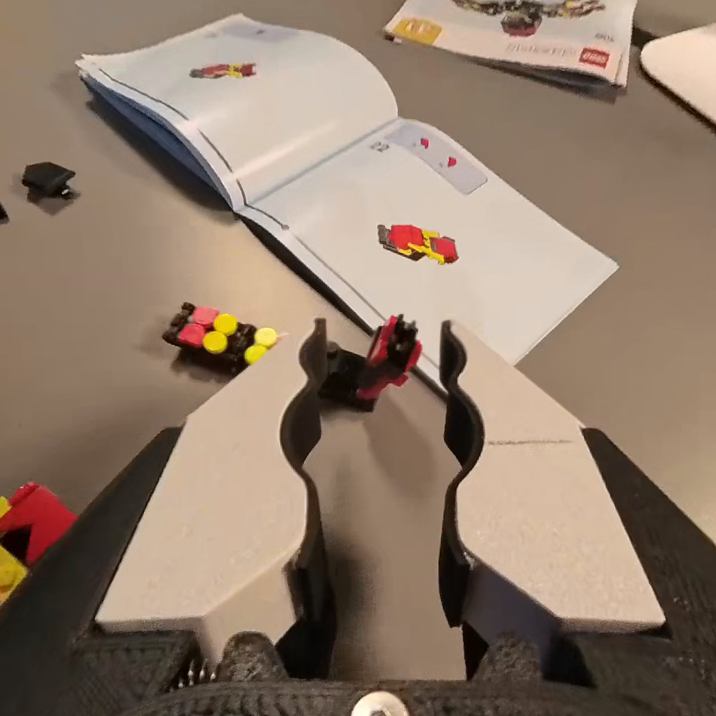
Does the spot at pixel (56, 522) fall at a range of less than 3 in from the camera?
no
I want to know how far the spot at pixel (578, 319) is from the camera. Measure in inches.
7.9
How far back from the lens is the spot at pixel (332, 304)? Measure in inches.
8.1
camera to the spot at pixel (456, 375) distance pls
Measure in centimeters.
10.7
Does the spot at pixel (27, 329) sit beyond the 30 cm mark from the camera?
no
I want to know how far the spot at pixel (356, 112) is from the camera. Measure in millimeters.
252
